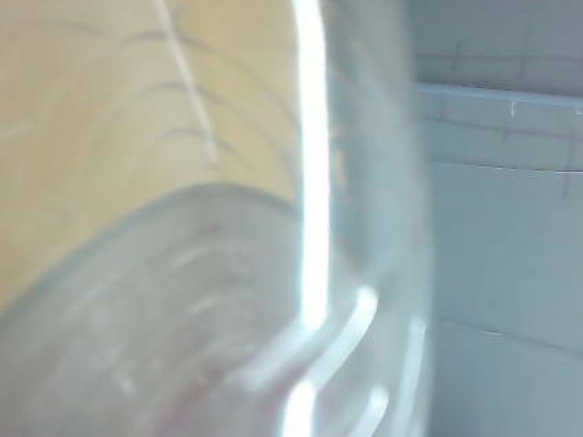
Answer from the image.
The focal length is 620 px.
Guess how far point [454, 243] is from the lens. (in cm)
171.9 centimeters

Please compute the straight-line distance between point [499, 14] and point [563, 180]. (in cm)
46.8 centimeters

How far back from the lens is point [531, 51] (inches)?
65.4 inches

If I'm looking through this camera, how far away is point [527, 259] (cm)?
166.9 centimeters

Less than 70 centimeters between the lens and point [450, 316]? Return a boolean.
false

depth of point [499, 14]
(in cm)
167.9 centimeters

